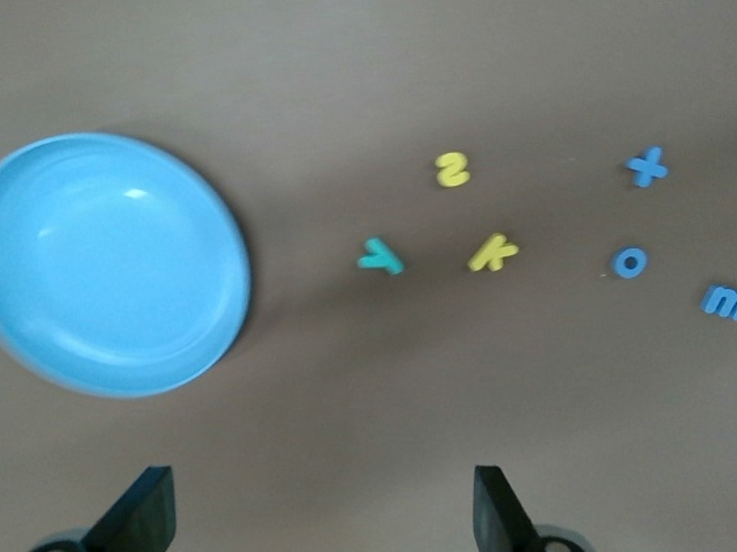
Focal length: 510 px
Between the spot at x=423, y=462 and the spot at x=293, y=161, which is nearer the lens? the spot at x=293, y=161
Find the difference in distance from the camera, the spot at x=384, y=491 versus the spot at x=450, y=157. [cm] approximately 8.7 centimeters
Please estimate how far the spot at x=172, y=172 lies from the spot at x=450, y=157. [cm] approximately 19.7 centimeters
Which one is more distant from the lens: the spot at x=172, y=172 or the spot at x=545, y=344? the spot at x=545, y=344
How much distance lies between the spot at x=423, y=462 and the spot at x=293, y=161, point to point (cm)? approximately 28.4 centimeters
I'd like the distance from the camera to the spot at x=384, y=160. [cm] approximately 37.5 centimeters
